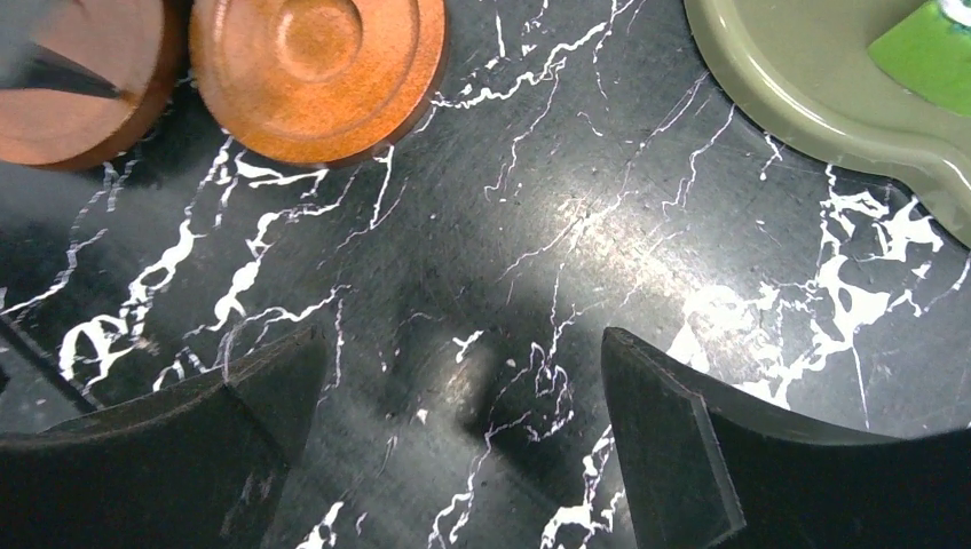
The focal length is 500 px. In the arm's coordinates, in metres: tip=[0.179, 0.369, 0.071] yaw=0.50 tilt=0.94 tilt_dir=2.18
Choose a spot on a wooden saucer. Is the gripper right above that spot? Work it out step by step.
Wooden saucer: pixel (318, 69)
Spot straight below the gripper: (485, 330)
Offset right in the picture ≈ -0.066 m
Offset up in the picture ≈ 0.108 m
Picture right, in the arm's axes = (cos(yaw), sin(yaw)) = (cos(0.50), sin(0.50)) = (0.878, 0.479)
Picture up, in the arm's axes = (-sin(yaw), cos(yaw)) = (-0.479, 0.878)
Move = offset right · picture right + offset up · picture up = -0.066 · (0.878, 0.479) + 0.108 · (-0.479, 0.878) = (-0.110, 0.063) m
Goal = tip + move = (0.179, 0.369) + (-0.110, 0.063) = (0.069, 0.432) m
Length of the move = √((-0.110)² + 0.063²) = 0.127 m
Lined up (within 0.02 m)? 0.127 ≥ 0.02, so no
